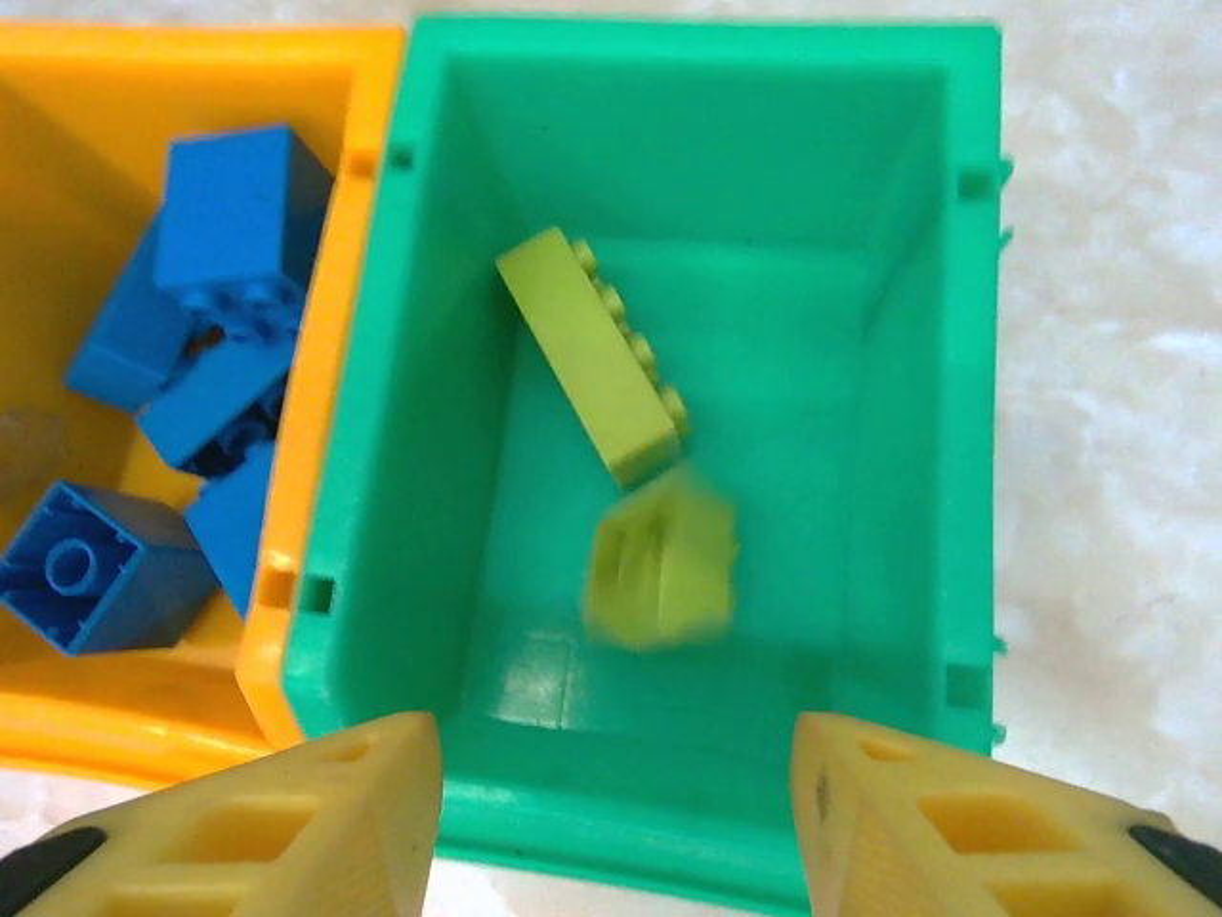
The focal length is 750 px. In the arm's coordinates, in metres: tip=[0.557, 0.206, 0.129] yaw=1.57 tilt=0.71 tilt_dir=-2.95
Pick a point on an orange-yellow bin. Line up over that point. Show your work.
Orange-yellow bin: pixel (96, 96)
Spot straight below the gripper: (681, 699)
Error right in the picture: about -0.134 m
Error up in the picture: about 0.145 m
Picture right, in the arm's axes = (cos(yaw), sin(yaw)) = (cos(1.57), sin(1.57)) = (0.001, 1.000)
Picture up, in the arm's axes = (-sin(yaw), cos(yaw)) = (-1.000, 0.001)
Move = error right * picture right + error up * picture up = -0.134 * (0.001, 1.000) + 0.145 * (-1.000, 0.001) = (-0.145, -0.134) m
Goal = tip + move = (0.557, 0.206) + (-0.145, -0.134) = (0.412, 0.072) m
Distance to move = sqrt((-0.145)^2 + (-0.134)^2) = 0.197 m
Already lined up (within 0.02 m)? 0.197 >= 0.02, so no
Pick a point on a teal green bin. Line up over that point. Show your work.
Teal green bin: pixel (783, 190)
Spot straight below the gripper: (681, 699)
Error right in the picture: about 0.031 m
Error up in the picture: about 0.120 m
Picture right, in the arm's axes = (cos(yaw), sin(yaw)) = (cos(1.57), sin(1.57)) = (0.001, 1.000)
Picture up, in the arm's axes = (-sin(yaw), cos(yaw)) = (-1.000, 0.001)
Move = error right * picture right + error up * picture up = 0.031 * (0.001, 1.000) + 0.120 * (-1.000, 0.001) = (-0.120, 0.031) m
Goal = tip + move = (0.557, 0.206) + (-0.120, 0.031) = (0.437, 0.237) m
Distance to move = sqrt((-0.120)^2 + 0.031^2) = 0.124 m
Already lined up (within 0.02 m)? 0.124 >= 0.02, so no
